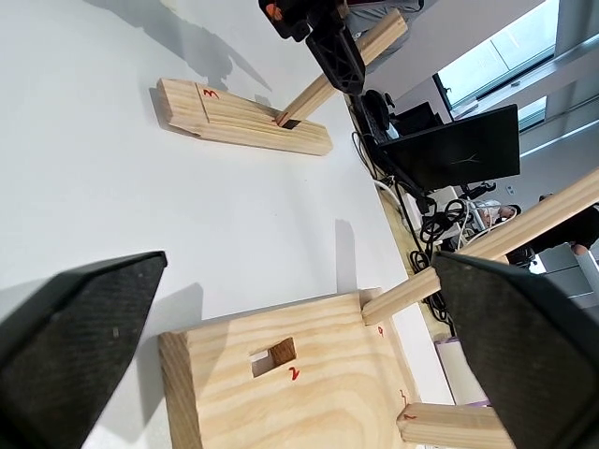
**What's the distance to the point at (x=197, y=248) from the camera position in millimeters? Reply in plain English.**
The point at (x=197, y=248) is at a depth of 174 mm.

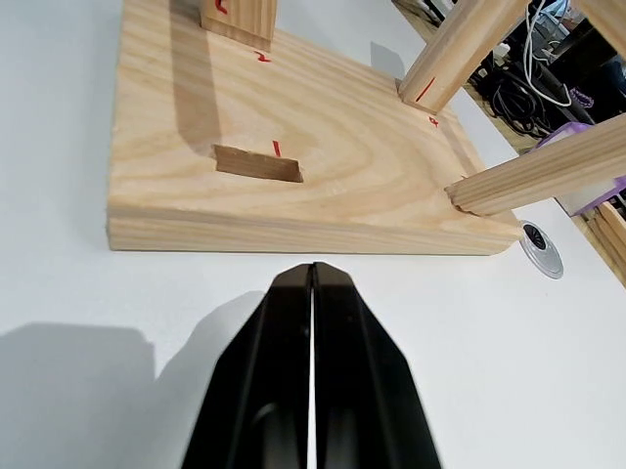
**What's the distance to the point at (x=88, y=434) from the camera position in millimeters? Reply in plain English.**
The point at (x=88, y=434) is at a depth of 84 mm.

